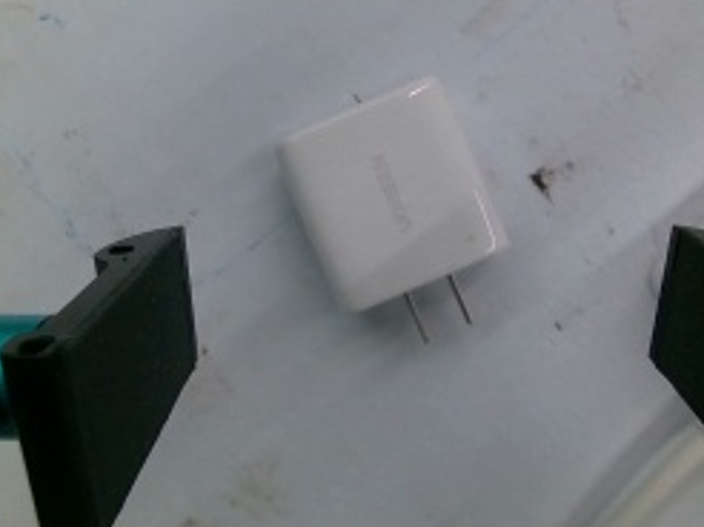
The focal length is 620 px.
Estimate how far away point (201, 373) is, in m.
0.18
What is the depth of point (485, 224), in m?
0.15
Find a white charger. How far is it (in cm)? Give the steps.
Position in the image: (396, 210)
Edge pixels: (317, 254), (483, 183)
Span in pixels = √((483 - 317)² + (254 - 183)²) = 181 px
True span ≈ 4.5 cm
Depth = focal length · true span / span in pixels = 620 · 4.5 / 181 = 15.4 cm
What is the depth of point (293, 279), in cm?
18.2
